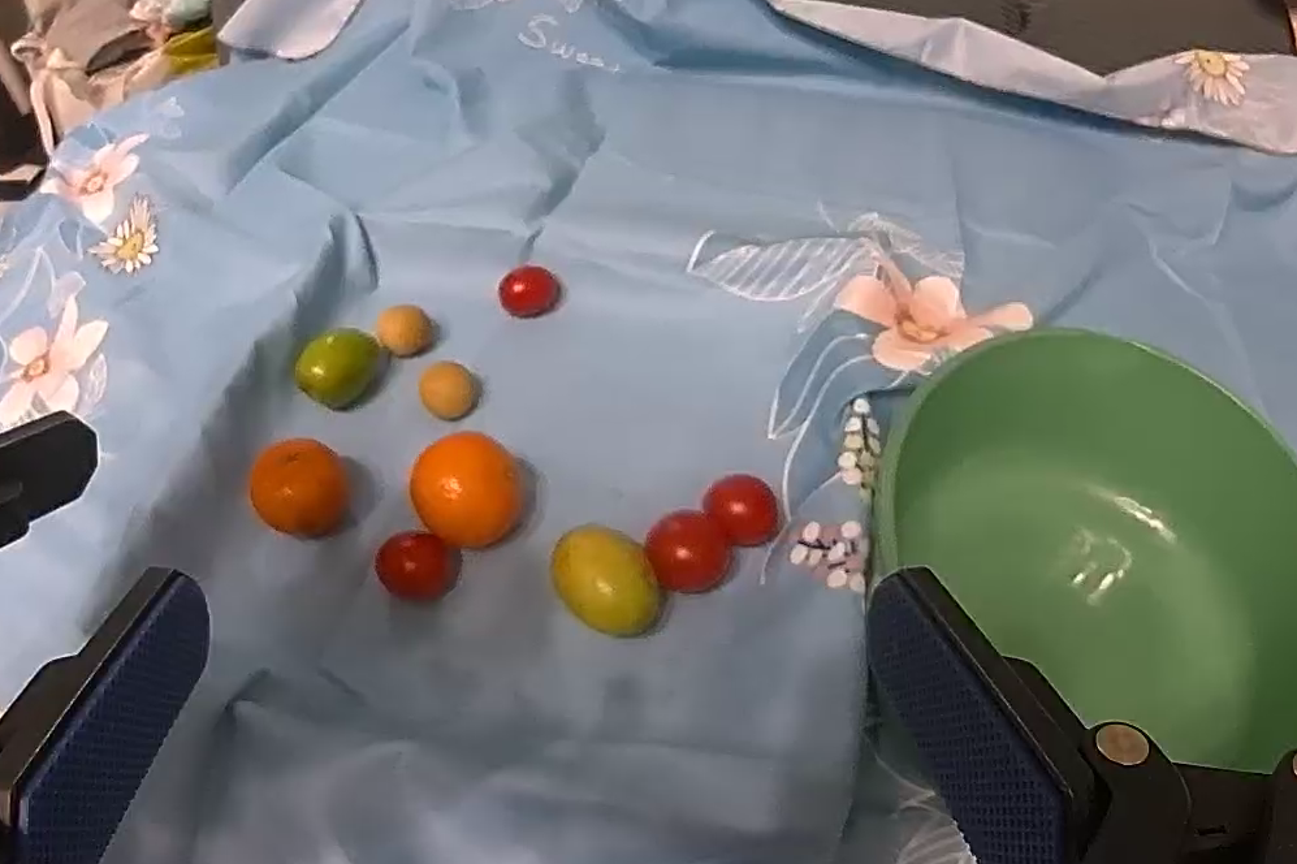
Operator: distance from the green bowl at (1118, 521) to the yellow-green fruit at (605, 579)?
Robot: I get 230 mm.
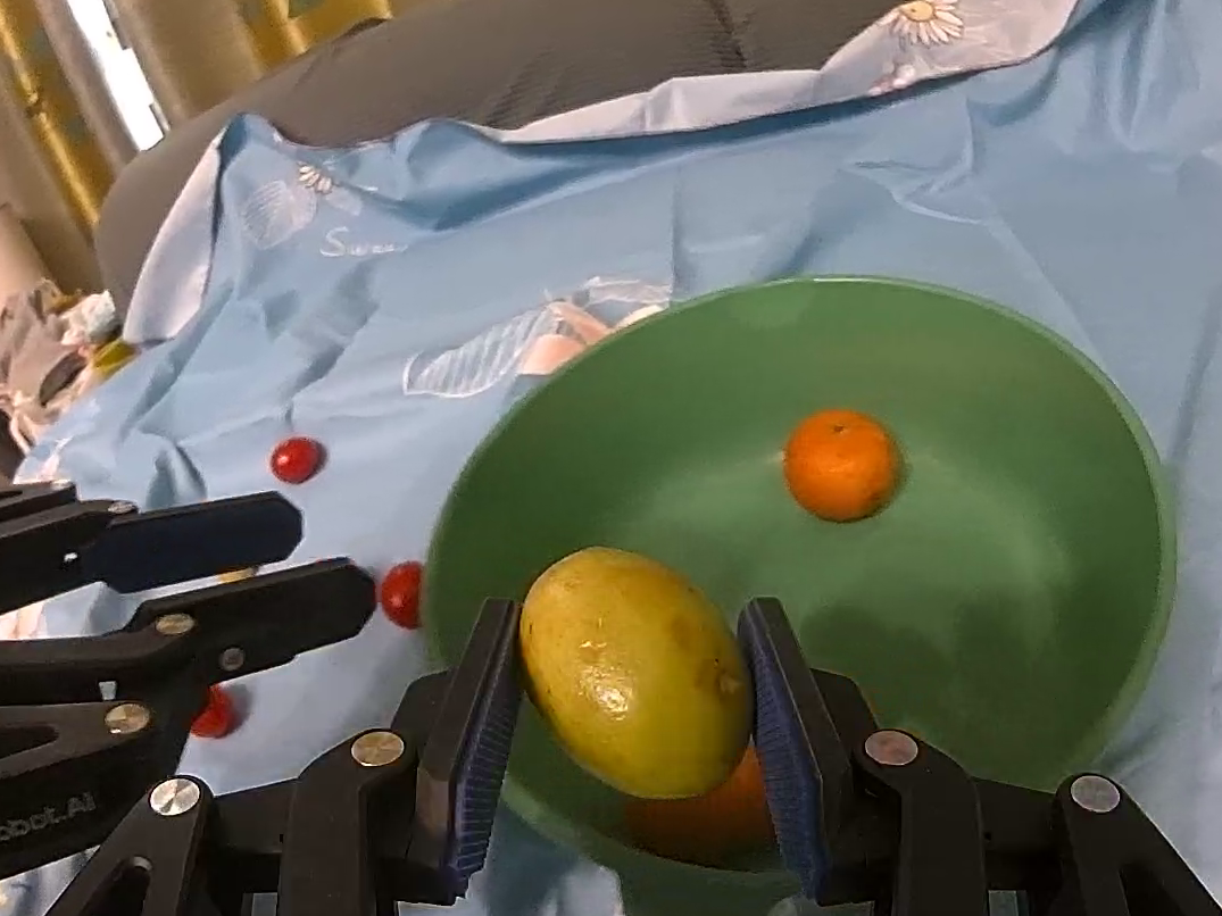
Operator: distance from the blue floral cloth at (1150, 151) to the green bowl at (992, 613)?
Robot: I get 444 mm.
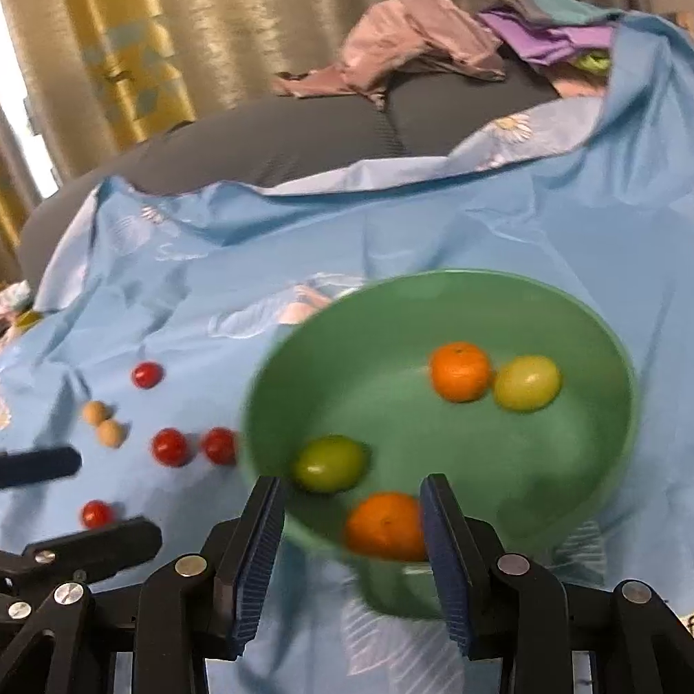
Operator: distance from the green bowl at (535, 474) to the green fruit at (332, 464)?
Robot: I get 120 mm.
